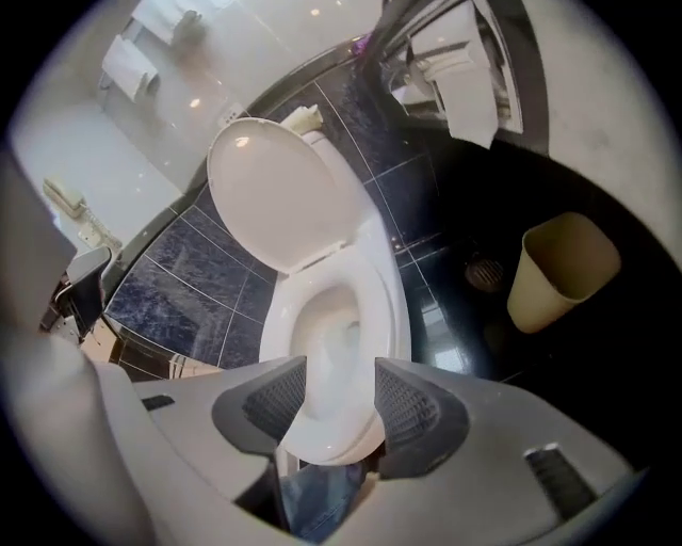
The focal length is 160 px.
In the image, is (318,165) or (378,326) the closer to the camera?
(378,326)

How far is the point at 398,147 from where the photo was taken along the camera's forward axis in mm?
462

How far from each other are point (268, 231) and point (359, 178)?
1.286ft

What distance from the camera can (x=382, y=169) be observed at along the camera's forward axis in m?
0.524

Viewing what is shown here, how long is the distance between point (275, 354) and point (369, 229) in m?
0.434

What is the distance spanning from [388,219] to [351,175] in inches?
12.99

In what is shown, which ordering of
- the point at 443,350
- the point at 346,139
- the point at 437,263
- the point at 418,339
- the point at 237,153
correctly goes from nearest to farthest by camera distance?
the point at 237,153, the point at 346,139, the point at 443,350, the point at 418,339, the point at 437,263

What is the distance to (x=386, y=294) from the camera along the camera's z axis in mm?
293

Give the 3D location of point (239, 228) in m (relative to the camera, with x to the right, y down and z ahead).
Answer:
(-0.311, -0.151, 0.427)

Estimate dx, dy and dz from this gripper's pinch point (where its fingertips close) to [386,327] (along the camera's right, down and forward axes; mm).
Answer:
(82, 30, 154)

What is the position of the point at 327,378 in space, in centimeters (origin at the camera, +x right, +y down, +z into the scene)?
(-4.1, 28.6, 41.9)

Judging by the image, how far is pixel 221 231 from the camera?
65.4cm

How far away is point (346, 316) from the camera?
537 millimetres

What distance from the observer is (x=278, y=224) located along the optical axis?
423 millimetres

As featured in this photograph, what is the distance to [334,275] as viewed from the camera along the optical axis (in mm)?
407

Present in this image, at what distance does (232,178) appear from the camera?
0.343m

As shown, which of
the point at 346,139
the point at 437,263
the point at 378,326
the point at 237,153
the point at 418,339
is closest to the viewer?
the point at 378,326

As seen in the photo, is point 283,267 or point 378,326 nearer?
point 378,326

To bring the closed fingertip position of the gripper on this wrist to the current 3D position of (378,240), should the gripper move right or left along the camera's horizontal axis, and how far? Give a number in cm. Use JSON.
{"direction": "right", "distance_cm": 10.4}

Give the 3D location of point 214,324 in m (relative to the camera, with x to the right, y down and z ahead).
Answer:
(-0.476, 0.172, 0.497)

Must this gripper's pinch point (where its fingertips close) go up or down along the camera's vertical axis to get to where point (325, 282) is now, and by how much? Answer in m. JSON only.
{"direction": "up", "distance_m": 0.044}

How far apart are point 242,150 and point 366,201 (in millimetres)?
371

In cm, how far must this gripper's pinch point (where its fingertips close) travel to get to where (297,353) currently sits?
38.6

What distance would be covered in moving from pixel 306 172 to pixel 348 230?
18.2 cm

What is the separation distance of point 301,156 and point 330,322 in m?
0.490

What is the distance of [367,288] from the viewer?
32.4 centimetres

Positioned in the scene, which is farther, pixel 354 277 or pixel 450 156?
pixel 450 156
